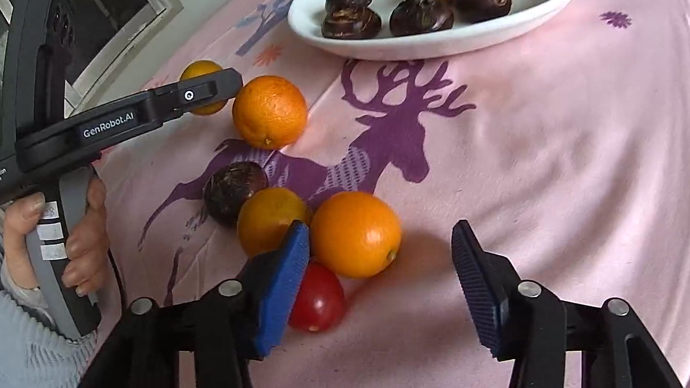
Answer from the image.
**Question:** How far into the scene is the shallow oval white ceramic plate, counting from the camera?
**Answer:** 17.6 cm from the camera.

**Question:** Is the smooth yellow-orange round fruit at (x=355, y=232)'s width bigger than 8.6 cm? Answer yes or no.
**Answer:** no

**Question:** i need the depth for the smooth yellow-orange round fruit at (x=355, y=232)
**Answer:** Roughly 11.4 cm from the viewpoint.

